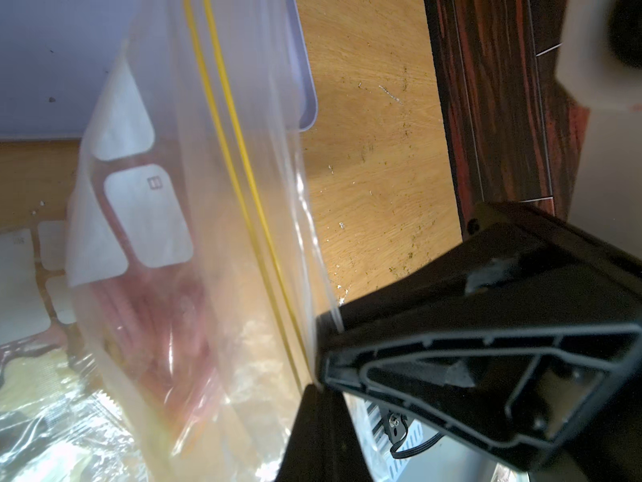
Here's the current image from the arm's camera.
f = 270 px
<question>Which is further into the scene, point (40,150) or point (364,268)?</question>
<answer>point (364,268)</answer>
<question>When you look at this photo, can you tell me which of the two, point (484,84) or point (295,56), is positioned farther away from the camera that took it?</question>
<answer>point (484,84)</answer>
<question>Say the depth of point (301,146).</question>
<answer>302 millimetres</answer>
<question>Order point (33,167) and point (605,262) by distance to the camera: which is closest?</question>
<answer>point (605,262)</answer>
